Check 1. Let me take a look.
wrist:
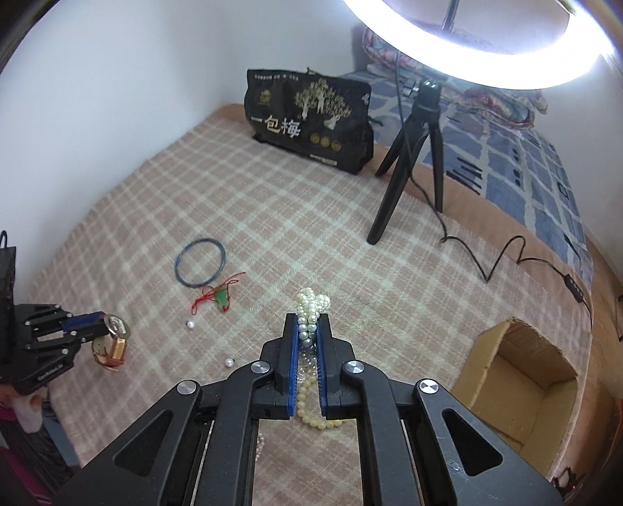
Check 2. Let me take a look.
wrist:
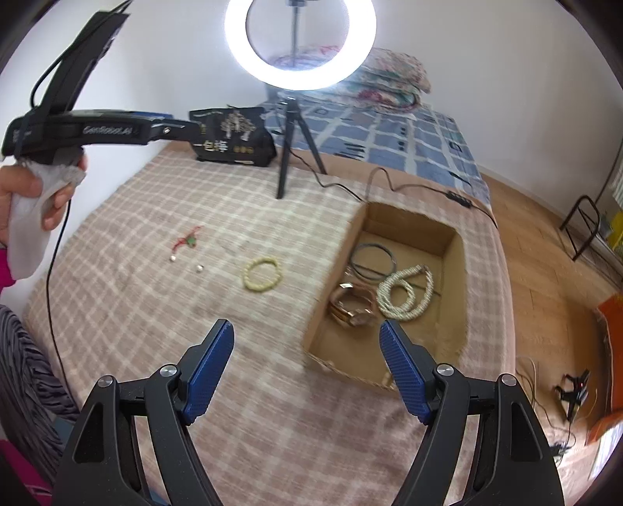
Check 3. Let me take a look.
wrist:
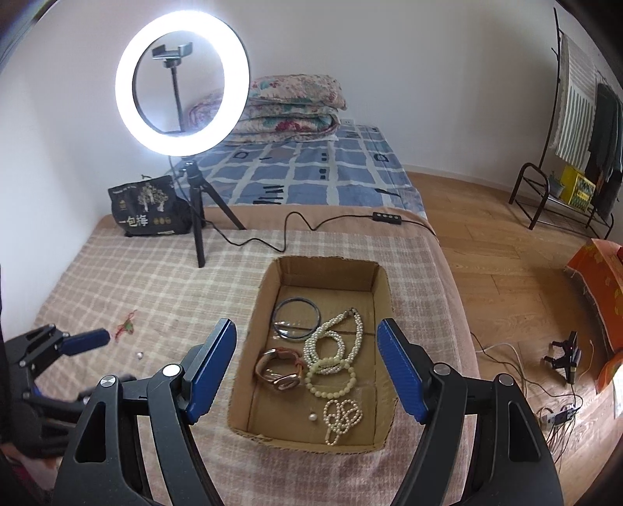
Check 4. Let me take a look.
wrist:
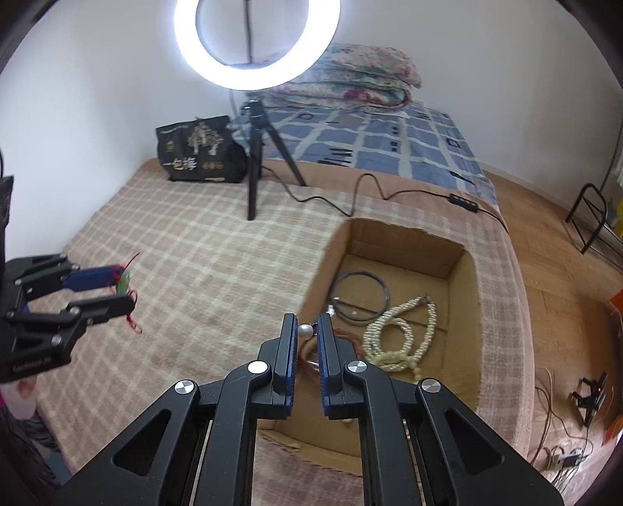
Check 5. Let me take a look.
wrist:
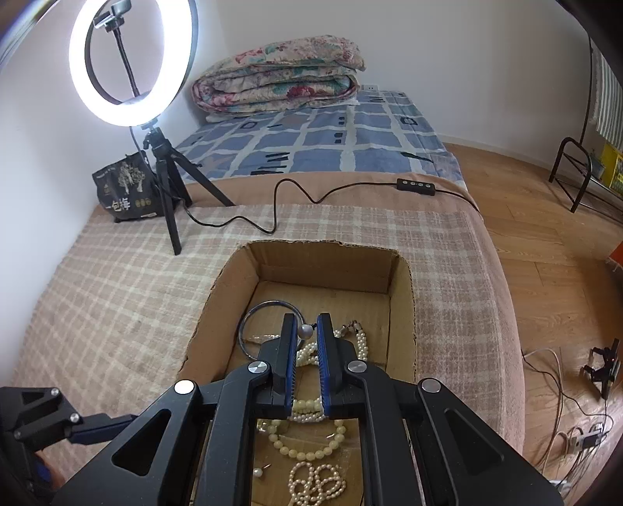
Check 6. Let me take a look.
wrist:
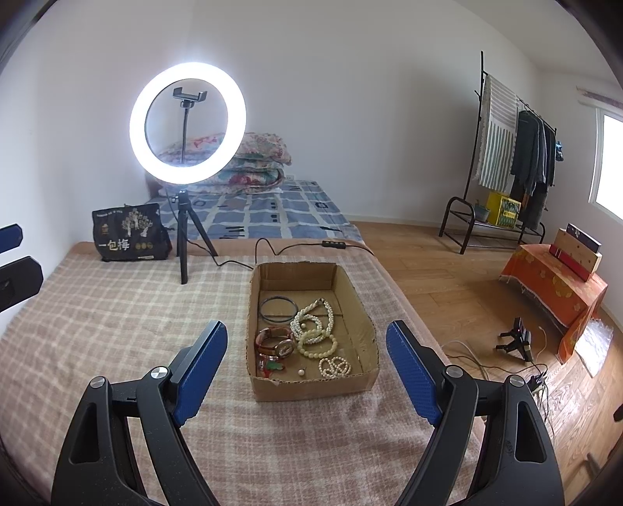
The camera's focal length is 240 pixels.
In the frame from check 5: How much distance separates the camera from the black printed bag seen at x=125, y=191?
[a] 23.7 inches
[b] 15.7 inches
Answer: b
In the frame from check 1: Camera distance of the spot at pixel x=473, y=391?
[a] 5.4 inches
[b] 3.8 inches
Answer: a
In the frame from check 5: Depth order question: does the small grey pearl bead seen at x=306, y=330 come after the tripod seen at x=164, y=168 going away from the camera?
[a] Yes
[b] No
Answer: b
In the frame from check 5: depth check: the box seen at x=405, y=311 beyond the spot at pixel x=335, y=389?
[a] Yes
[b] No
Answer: a
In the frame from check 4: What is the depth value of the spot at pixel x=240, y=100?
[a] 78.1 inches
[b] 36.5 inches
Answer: b
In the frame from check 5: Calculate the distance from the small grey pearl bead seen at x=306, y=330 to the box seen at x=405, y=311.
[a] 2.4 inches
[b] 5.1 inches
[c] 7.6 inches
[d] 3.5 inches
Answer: d
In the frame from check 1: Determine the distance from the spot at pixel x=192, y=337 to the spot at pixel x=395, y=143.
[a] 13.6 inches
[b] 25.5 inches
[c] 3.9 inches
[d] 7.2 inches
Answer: a
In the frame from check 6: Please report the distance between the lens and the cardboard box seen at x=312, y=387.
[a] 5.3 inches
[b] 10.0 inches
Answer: b
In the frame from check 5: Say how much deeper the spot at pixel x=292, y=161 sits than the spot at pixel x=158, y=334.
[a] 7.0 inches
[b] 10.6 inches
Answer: b
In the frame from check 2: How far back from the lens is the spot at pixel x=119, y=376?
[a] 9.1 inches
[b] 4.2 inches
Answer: a
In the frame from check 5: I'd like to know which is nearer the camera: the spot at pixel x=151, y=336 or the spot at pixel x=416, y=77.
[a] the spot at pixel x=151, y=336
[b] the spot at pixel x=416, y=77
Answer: a
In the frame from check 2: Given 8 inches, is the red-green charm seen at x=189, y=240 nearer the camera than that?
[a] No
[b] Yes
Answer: a
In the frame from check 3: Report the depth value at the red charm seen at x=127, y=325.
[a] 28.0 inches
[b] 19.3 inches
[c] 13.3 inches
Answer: c
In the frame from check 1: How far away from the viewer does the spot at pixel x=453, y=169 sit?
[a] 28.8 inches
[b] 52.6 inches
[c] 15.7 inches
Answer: c
